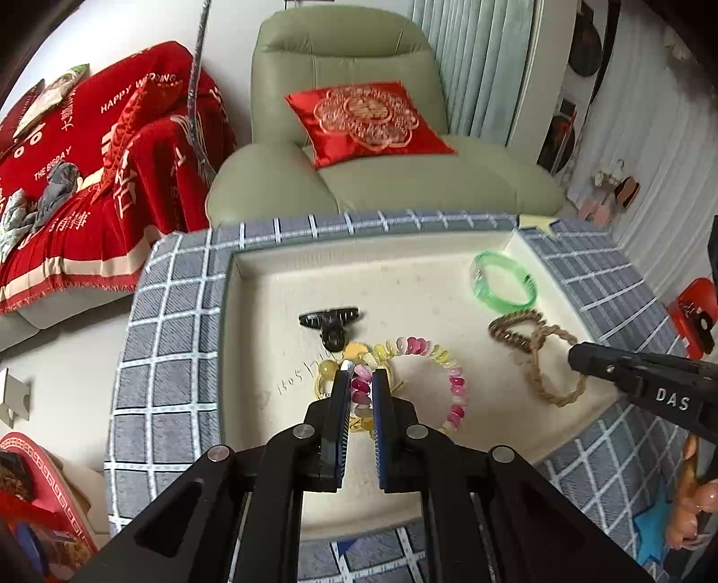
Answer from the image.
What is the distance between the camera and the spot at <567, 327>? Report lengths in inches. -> 8.3in.
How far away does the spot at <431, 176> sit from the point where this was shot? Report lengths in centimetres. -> 58.6cm.
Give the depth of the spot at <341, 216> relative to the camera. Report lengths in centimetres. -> 30.1cm.
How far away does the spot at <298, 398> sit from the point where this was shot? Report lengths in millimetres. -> 169mm.
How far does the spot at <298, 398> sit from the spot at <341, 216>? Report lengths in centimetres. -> 20.9cm.
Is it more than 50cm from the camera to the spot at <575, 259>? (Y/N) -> N.
